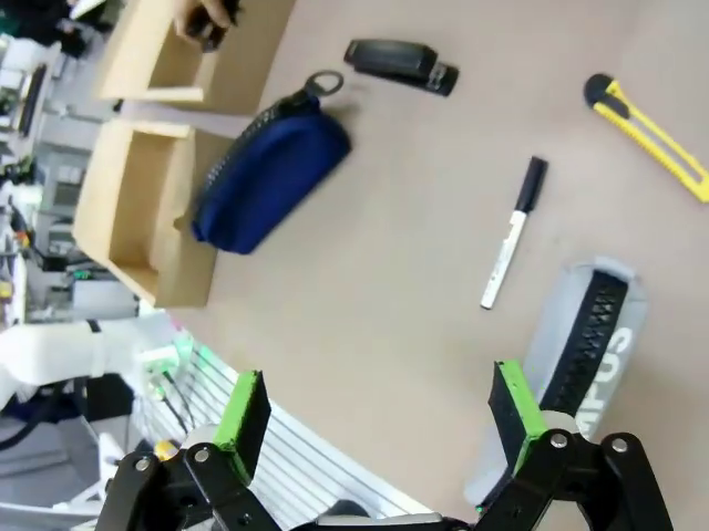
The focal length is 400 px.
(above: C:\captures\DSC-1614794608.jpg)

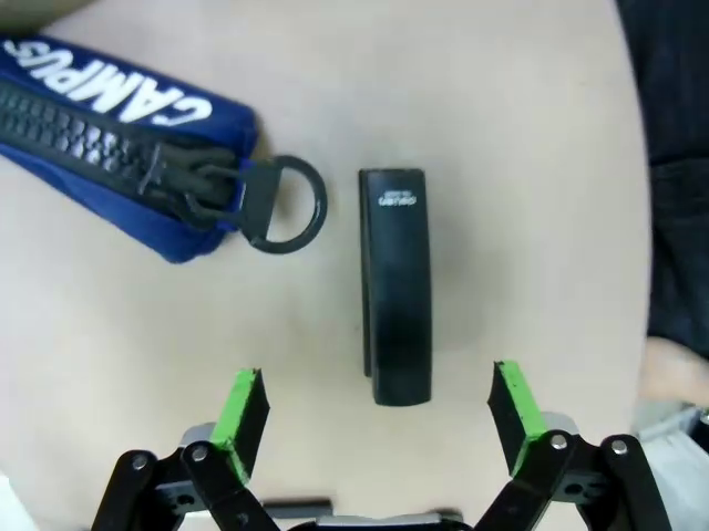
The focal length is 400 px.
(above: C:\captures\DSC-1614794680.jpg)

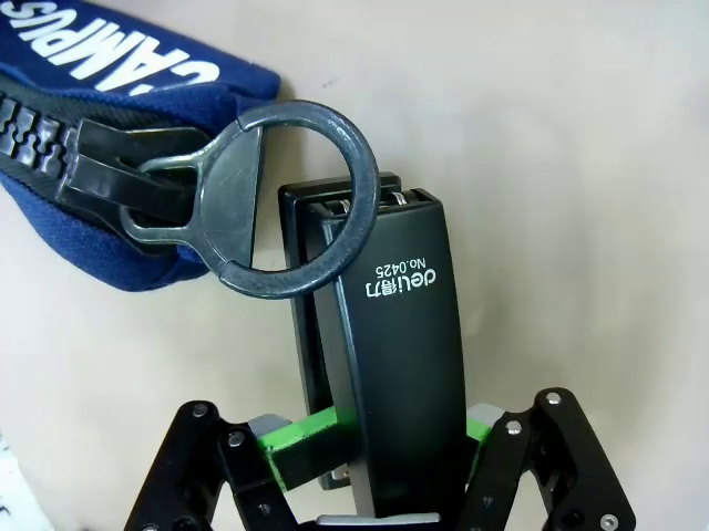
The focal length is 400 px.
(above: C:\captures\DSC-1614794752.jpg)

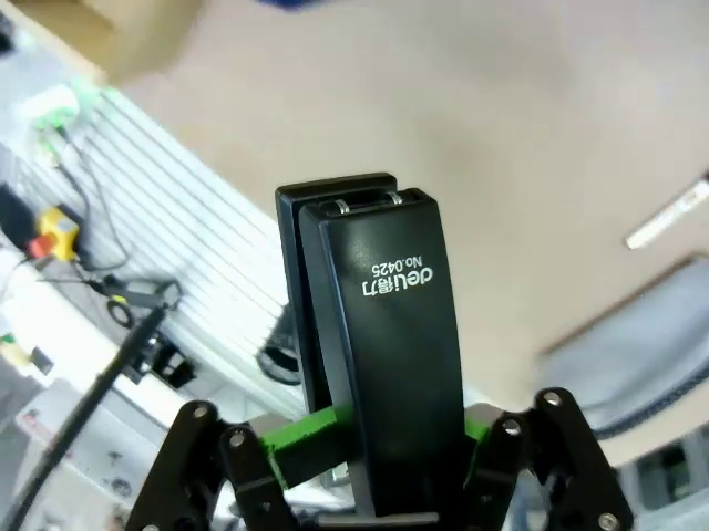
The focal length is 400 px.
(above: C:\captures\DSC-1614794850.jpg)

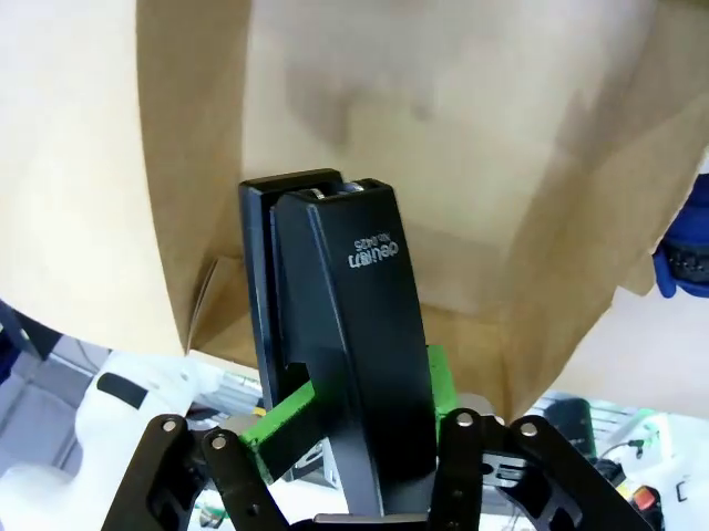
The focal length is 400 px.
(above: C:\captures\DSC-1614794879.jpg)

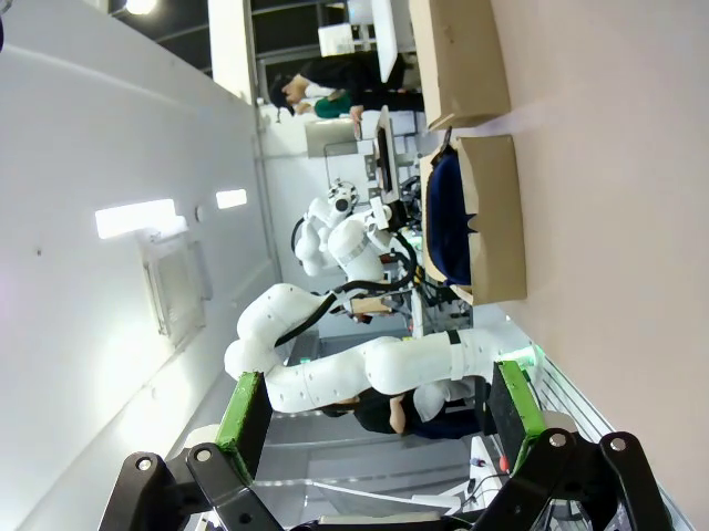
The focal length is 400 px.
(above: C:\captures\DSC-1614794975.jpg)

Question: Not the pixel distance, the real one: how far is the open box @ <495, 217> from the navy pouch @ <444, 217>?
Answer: around 0.090 metres

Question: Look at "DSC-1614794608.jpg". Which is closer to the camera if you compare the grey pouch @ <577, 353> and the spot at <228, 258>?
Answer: the grey pouch @ <577, 353>

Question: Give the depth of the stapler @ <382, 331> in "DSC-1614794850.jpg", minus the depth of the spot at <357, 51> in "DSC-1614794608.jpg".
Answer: -0.279 metres

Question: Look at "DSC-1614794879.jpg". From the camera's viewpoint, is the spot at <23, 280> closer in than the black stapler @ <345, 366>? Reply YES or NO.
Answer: NO

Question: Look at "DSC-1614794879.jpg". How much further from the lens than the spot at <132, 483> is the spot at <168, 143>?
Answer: around 0.053 metres

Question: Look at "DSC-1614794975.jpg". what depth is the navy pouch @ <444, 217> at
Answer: around 0.607 metres

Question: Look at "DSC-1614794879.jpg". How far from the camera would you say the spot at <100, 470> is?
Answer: around 0.276 metres

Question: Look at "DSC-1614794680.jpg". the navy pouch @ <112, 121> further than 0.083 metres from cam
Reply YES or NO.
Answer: YES

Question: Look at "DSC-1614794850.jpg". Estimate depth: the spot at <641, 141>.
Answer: around 0.228 metres

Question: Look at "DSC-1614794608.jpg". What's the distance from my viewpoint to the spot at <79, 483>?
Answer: around 2.822 metres

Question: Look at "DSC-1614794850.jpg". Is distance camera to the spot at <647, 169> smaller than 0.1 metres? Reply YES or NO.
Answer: NO

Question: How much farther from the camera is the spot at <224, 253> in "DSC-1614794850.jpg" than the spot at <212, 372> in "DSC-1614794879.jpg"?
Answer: 0.138 metres

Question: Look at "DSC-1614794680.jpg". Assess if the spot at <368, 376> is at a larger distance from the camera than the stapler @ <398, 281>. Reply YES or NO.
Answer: YES

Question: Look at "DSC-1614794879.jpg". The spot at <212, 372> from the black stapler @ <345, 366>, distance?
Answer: around 0.390 metres

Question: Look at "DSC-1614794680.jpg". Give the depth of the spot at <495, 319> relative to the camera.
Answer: around 0.233 metres

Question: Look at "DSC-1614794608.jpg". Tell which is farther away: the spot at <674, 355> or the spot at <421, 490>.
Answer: the spot at <421, 490>

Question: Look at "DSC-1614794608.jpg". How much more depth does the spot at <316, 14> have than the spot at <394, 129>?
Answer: around 0.062 metres

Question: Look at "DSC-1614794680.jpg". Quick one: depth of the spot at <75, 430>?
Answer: around 0.245 metres

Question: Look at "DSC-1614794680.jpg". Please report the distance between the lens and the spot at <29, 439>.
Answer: around 0.249 metres

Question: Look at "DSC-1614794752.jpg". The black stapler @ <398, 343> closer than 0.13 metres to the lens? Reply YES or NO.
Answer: YES

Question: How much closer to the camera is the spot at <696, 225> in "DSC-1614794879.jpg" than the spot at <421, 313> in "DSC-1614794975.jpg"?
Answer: 2.365 metres

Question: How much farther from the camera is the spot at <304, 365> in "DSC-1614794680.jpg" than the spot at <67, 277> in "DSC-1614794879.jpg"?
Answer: 0.062 metres

